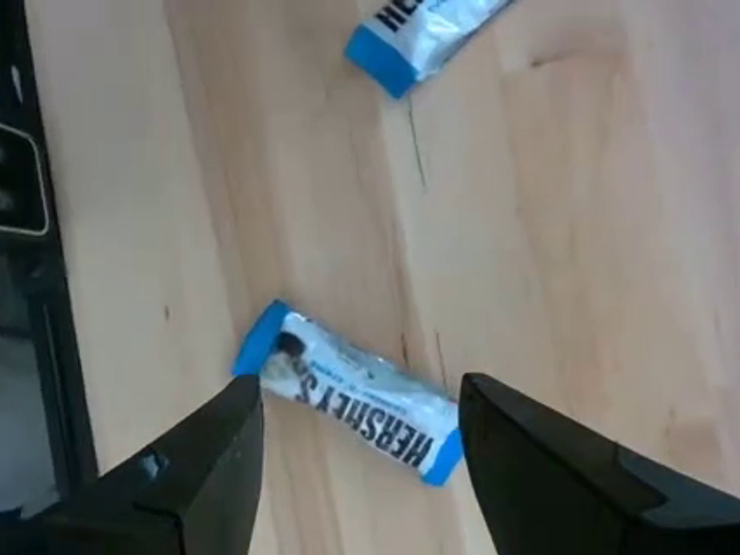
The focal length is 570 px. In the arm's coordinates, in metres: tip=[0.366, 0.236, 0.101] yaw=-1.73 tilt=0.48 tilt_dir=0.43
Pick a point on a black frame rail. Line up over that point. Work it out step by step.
Black frame rail: pixel (45, 261)
Where the gripper would land: (428, 368)
Error right in the image ≈ -0.154 m
Error up in the image ≈ 0.042 m
Image right, in the arm's axes = (cos(yaw), sin(yaw)) = (cos(-1.73), sin(-1.73)) = (-0.159, -0.987)
Image up, in the arm's axes = (-sin(yaw), cos(yaw)) = (0.987, -0.159)
Move = error right × image right + error up × image up = -0.154 × (-0.159, -0.987) + 0.042 × (0.987, -0.159) = (0.066, 0.145) m
New position = tip + move = (0.366, 0.236) + (0.066, 0.145) = (0.432, 0.381) m
Length of the move = √(0.066² + 0.145²) = 0.159 m
Lined up before moving (within 0.02 m)? 0.159 ≥ 0.02, so no
